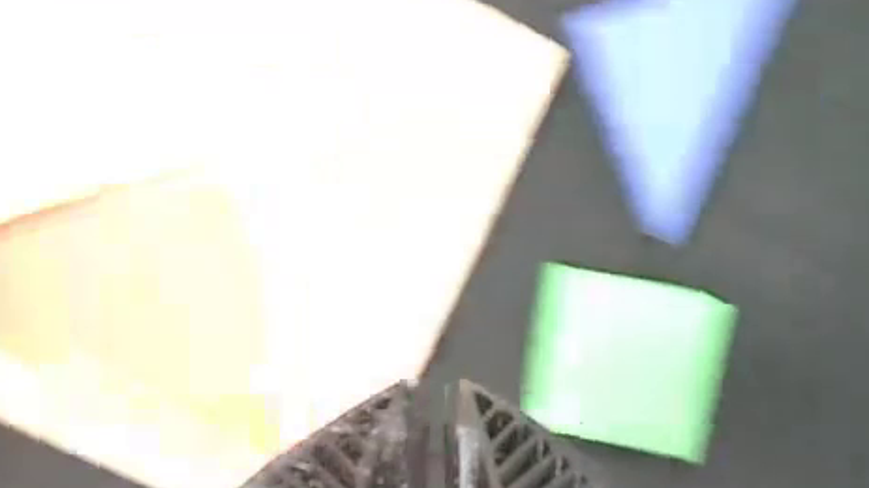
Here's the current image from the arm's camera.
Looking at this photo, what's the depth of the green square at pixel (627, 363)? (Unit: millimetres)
184 millimetres.
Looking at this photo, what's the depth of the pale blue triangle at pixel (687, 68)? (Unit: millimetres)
179 millimetres.
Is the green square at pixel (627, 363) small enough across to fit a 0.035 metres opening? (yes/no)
No.
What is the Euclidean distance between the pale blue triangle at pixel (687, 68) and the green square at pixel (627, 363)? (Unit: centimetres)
6.3 centimetres.
